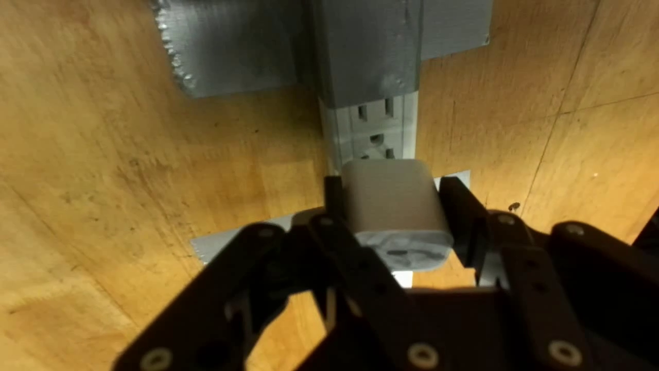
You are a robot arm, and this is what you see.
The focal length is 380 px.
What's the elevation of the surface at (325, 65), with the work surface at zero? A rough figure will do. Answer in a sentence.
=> Its height is 3 cm.
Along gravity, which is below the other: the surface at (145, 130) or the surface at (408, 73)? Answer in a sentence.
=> It's the surface at (145, 130).
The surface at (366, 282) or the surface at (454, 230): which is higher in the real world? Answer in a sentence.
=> The surface at (366, 282) is higher.
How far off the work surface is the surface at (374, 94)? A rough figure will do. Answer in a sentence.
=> Its height is 3 cm.
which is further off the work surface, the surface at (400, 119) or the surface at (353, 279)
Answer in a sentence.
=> The surface at (353, 279) is higher.
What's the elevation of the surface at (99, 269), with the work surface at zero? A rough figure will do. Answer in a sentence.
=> It's 0 cm up.
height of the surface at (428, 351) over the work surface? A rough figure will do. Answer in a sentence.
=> Its height is 15 cm.
